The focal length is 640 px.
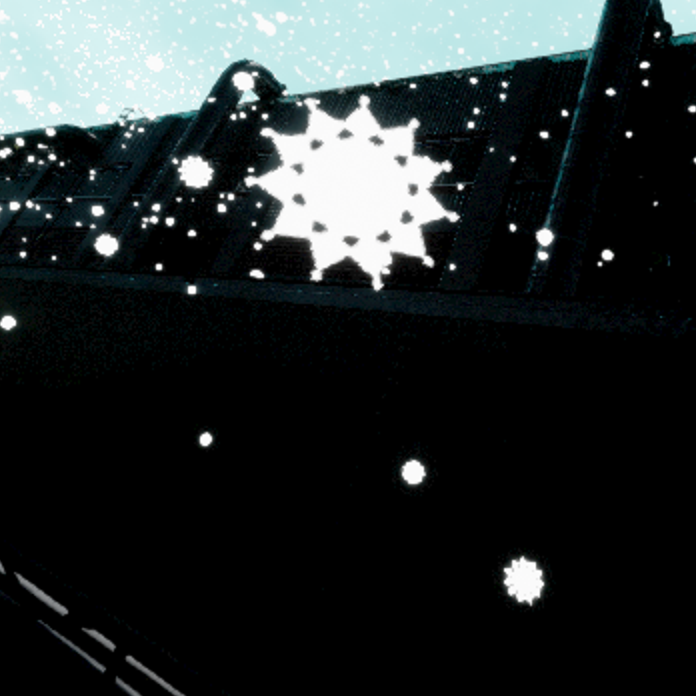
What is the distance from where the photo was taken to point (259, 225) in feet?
63.3

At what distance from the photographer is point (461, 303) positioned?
4401 millimetres

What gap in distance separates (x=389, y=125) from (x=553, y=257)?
917 cm

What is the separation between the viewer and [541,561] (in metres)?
3.44

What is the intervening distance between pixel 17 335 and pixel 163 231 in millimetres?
14960

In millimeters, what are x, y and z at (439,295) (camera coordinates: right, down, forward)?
(669, -430, 4609)

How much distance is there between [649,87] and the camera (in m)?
13.8

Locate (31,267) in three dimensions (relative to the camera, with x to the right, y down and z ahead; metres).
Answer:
(-4.28, -1.21, 8.88)

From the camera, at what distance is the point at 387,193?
0.65 metres

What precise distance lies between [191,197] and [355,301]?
62.0ft

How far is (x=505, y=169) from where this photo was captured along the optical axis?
48.6 ft

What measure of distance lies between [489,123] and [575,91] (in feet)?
7.60

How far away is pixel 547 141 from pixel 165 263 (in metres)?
12.8

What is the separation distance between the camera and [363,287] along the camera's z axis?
5079mm

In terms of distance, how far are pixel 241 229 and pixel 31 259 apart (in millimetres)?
11983

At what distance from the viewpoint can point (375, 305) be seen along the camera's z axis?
4.86 meters

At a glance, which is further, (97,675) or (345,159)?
(97,675)

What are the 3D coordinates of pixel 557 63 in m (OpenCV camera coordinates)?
(5.58, -7.67, 15.67)

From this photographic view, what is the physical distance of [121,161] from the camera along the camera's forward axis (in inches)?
1052
